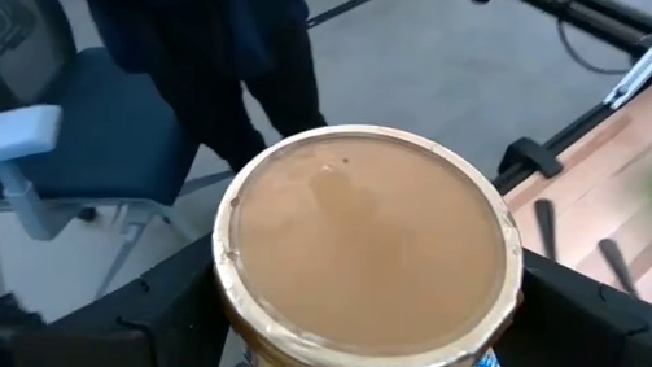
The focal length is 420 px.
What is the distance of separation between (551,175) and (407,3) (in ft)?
6.42

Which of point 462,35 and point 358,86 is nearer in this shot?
point 358,86

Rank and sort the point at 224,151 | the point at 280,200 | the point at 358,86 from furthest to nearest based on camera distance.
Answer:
1. the point at 358,86
2. the point at 224,151
3. the point at 280,200

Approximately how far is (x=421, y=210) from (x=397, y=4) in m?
2.34

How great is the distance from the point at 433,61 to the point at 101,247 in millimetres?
1553

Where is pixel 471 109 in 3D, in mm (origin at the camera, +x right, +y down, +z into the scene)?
(587, -300, 1712)

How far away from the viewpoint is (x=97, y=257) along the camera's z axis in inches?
56.00

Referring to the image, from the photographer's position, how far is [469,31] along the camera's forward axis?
201.8 centimetres

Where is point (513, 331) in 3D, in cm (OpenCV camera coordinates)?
(3.7, 2.9, 8.4)

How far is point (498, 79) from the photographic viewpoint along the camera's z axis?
5.929 ft

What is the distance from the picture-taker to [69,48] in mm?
1169

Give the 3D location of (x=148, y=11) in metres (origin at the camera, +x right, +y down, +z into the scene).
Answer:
(-0.322, -0.312, 0.745)

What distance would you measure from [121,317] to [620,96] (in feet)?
2.12

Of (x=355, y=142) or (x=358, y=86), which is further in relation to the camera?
(x=358, y=86)

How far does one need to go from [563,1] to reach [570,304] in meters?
0.74

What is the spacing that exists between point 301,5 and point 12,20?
72.2 centimetres

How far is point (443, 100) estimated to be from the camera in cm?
175.3

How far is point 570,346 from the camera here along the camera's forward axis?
6.9cm

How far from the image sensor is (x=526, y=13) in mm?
2077

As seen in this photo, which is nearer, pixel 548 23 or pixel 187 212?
pixel 187 212

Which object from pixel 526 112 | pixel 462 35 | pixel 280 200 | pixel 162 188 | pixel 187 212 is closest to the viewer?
pixel 280 200

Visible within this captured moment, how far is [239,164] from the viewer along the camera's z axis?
118.6 centimetres

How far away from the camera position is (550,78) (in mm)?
1791
